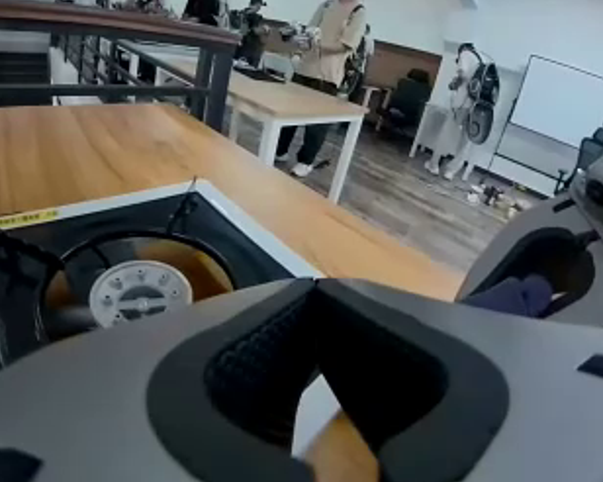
[INFO] shallower of the surface at x=73, y=4 and the surface at x=419, y=308: the surface at x=419, y=308
[INFO] camera depth of the surface at x=441, y=10: 286 cm
[INFO] range to the surface at x=570, y=251: 15 cm
[INFO] camera depth of the surface at x=380, y=163: 310 cm
